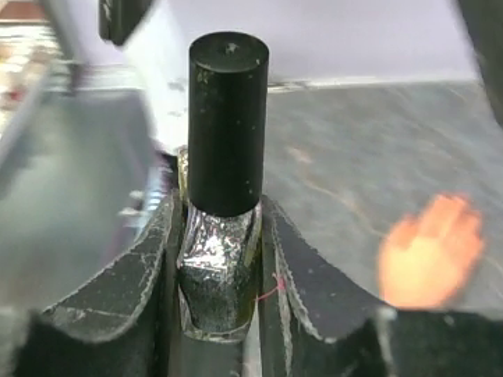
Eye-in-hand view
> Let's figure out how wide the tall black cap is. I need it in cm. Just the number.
1.4
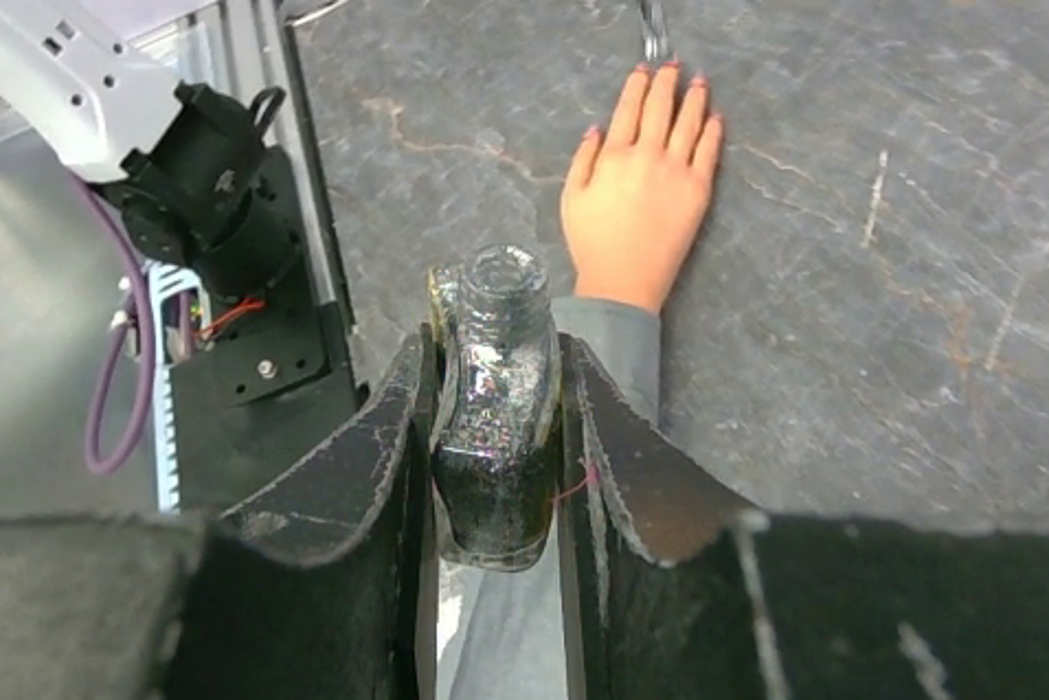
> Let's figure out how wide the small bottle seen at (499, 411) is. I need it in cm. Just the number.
1.5
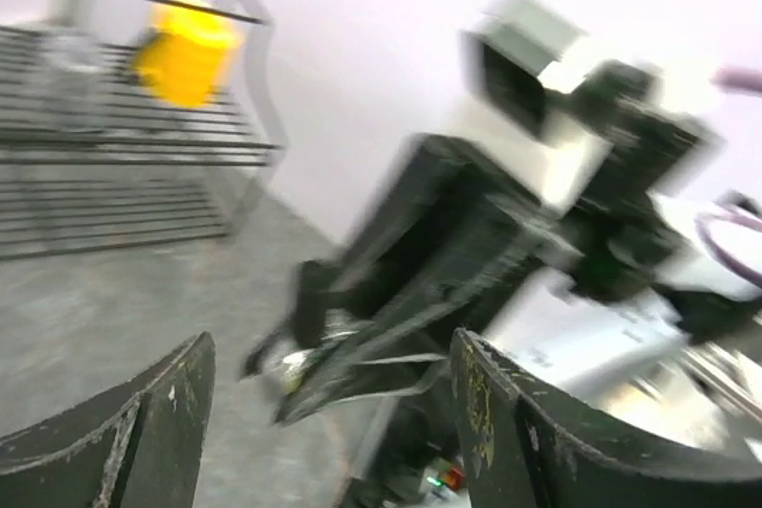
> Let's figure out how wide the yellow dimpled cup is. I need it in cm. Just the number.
8.4
